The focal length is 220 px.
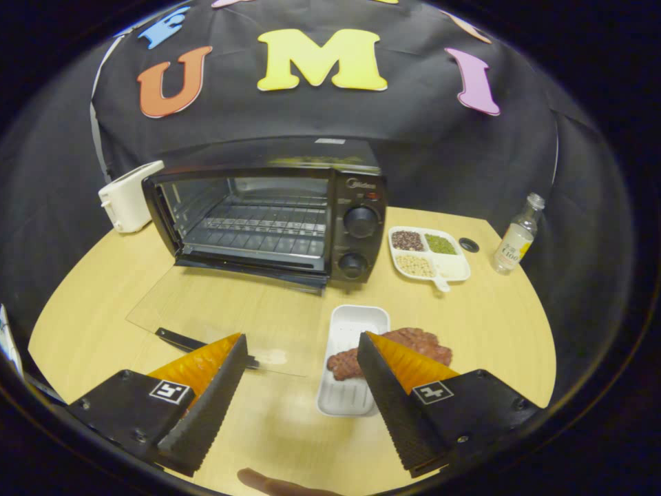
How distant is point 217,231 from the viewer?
36.9cm

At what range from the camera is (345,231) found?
25.8 centimetres

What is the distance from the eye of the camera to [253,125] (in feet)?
1.671

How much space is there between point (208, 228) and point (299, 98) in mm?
462

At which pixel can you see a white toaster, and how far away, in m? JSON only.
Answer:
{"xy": [129, 196], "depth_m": 0.372}

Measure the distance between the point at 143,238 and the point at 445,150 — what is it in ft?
2.951

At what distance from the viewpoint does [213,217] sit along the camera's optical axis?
40.3 cm

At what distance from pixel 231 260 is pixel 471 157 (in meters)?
0.751

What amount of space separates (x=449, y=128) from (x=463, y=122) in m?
0.061

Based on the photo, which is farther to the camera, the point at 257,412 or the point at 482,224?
the point at 482,224

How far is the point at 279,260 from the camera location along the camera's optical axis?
0.329 m

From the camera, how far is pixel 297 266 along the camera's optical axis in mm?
324

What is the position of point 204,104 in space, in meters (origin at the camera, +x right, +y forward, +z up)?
(-0.356, 0.438, 0.502)

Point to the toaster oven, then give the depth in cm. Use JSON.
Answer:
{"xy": [273, 217], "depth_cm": 42.5}

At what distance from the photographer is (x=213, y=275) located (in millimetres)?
343

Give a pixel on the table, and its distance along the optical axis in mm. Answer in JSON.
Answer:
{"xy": [479, 331], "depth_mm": 265}

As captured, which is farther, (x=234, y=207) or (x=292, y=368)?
(x=234, y=207)

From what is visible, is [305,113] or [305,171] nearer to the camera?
[305,171]

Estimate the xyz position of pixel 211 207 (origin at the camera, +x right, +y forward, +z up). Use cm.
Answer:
(-24.4, 40.3, 9.9)

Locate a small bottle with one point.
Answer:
(517, 238)

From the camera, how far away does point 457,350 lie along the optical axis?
24.1 cm

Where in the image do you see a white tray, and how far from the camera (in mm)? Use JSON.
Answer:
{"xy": [350, 331], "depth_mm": 256}
